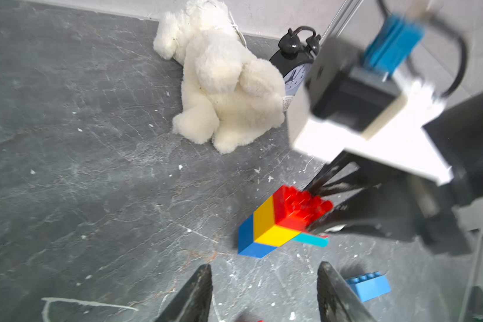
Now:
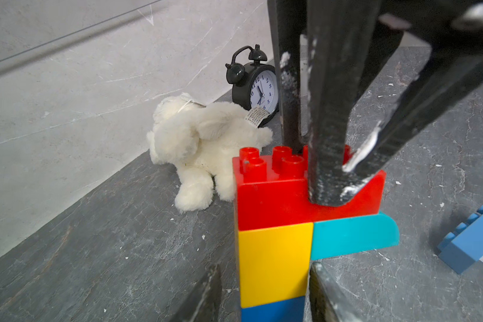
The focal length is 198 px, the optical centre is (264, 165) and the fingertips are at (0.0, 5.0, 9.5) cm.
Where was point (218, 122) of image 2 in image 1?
[266, 86]
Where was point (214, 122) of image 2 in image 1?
[263, 84]
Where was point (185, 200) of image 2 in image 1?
[190, 126]
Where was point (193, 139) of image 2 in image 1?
[236, 82]
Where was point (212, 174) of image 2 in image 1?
[219, 117]
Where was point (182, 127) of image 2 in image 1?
[237, 64]
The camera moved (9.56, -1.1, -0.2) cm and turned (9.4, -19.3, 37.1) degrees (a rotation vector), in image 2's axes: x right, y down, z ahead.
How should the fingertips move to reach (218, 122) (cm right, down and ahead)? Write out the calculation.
In image 1: (266, 86)
Lens distortion: small
Corrected for the turn = (266, 86) rotated by (-9.4, 19.3, -37.1) degrees = (291, 112)
Disparity in x = 291 - 218 = 73 px
Pixels from centre = 291 - 264 = 27 px
Depth = (focal length × move right - pixels from centre × move ahead) / disparity = (198 × 9.56 - 27 × (-0.2)) / 73 = (1892.88 - (-5.4)) / 73 = 1898.28 / 73 = 26.0 cm
Right of the camera ≈ -6.1 cm
Down from the camera ≈ -5.3 cm
Offset = (right, down, depth) - fingertips = (-6.1, -5.3, 26.0) - (0.0, 5.0, 9.5) = (-6.1, -10.3, 16.5) cm
If I closed now, would that point be between the fingertips? no
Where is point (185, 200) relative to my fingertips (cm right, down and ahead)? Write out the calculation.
In image 1: (190, 126)
Lens distortion: small
Corrected for the turn = (190, 126) rotated by (-9.4, 19.3, -37.1) degrees = (258, 187)
Disparity in x = 258 - 185 = 73 px
Pixels from centre = 258 - 264 = -6 px
Depth = (focal length × move right - pixels from centre × move ahead) / disparity = (198 × 9.56 - (-6) × (-0.2)) / 73 = (1892.88 - 1.2) / 73 = 1891.68 / 73 = 25.9 cm
Right of the camera ≈ -10.3 cm
Down from the camera ≈ 4.3 cm
Offset = (right, down, depth) - fingertips = (-10.3, 4.3, 25.9) - (0.0, 5.0, 9.5) = (-10.3, -0.7, 16.4) cm
If I closed now, would that point be between the fingertips? no
